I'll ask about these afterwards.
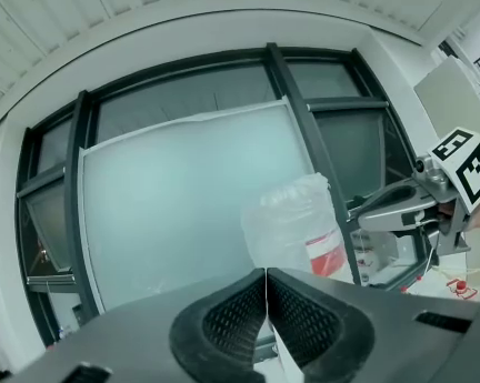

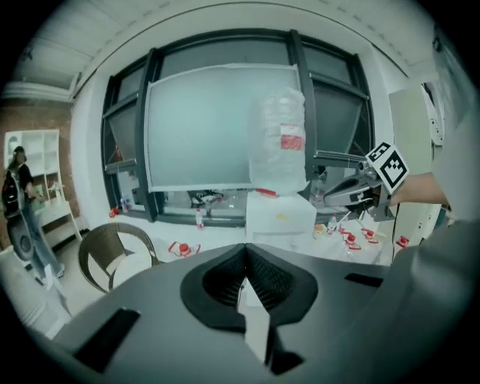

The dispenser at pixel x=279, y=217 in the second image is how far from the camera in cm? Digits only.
43.1

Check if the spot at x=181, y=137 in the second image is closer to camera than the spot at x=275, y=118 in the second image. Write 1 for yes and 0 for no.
0

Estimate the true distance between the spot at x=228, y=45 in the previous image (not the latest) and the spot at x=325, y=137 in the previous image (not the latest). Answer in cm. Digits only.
110.6

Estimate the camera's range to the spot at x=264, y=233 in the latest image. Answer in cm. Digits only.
45.9

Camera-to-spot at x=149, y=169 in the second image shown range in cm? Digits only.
107.2

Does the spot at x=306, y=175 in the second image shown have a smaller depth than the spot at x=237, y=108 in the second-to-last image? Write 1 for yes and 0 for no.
1

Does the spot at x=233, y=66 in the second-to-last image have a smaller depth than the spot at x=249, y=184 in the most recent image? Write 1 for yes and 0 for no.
0

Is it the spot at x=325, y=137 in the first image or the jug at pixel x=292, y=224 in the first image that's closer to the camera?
jug at pixel x=292, y=224 in the first image

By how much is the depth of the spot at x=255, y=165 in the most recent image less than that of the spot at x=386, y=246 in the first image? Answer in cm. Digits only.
88.5

